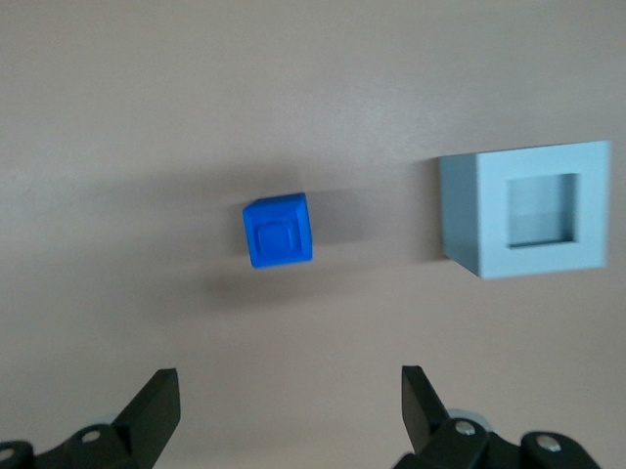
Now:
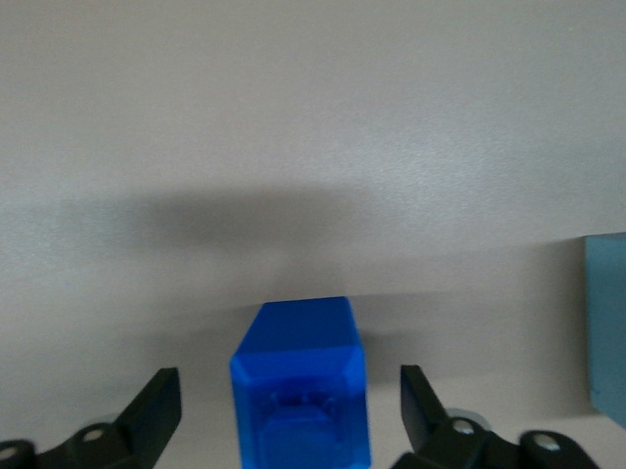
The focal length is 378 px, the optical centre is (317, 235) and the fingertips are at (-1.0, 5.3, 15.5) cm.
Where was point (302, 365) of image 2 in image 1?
[274, 209]
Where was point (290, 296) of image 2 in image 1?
[270, 193]
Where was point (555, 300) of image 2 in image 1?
[422, 194]
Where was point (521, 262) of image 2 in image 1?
[403, 171]
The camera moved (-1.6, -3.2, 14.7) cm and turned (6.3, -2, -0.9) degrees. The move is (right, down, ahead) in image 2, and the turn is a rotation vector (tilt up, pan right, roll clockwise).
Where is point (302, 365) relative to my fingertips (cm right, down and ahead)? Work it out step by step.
In image 1: (274, 209)
Lens distortion: small
Without the rotation = (274, 209) rotated by (-6.3, 2, 0.9) degrees = (287, 250)
Shift in y = 250 - 365 = -115 px
Pixels from centre = 250 - 235 = 15 px
Depth = (focal length * move down - pixels from centre * move ahead) / shift = (378 * (-3.2) - 15 * 14.7) / (-115) = (-1209.6 - 220.5) / (-115) = -1430.1 / (-115) = 12.4 cm
Right of the camera = (x - centre x) * depth / focal length = (302 - 317) * 12.4 / 378 = -0.5 cm
Down from the camera = (y - centre y) * depth / focal length = (365 - 235) * 12.4 / 378 = 4.3 cm
Offset = (right, down, depth) - fingertips = (-0.5, 4.3, 12.4) - (-1.0, 5.3, 15.5) = (0.5, -1.0, -3.1) cm
Is that point where the fingertips would close? maybe
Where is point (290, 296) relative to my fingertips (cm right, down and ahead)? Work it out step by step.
In image 1: (270, 193)
Lens distortion: small
Without the rotation = (270, 193) rotated by (-6.3, 2, 0.9) degrees = (284, 234)
Shift in y = 234 - 296 = -62 px
Pixels from centre = 234 - 235 = -1 px
Depth = (focal length * move down - pixels from centre * move ahead) / shift = (378 * (-3.2) - (-1) * 14.7) / (-62) = (-1209.6 - (-14.7)) / (-62) = -1194.9 / (-62) = 19.3 cm
Right of the camera = (x - centre x) * depth / focal length = (290 - 317) * 19.3 / 378 = -1.4 cm
Down from the camera = (y - centre y) * depth / focal length = (296 - 235) * 19.3 / 378 = 3.1 cm
Offset = (right, down, depth) - fingertips = (-1.4, 3.1, 19.3) - (-1.0, 5.3, 15.5) = (-0.4, -2.2, 3.8) cm
Is that point where the fingertips would close? no
